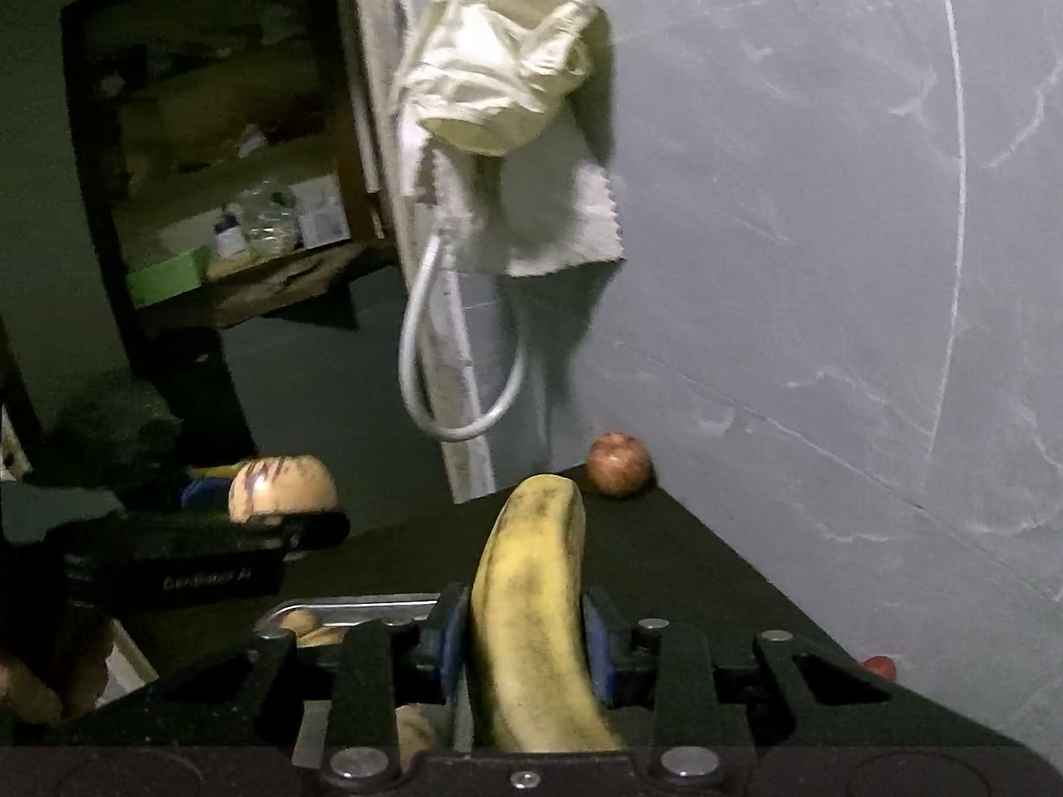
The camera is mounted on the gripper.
The reddish apple — how wide is it in reality?
Roughly 7 centimeters.
The yellow banana or the reddish apple, farther from camera?
The reddish apple is further away.
How far from the camera would you say the striped melon is?
Approximately 25 centimeters.
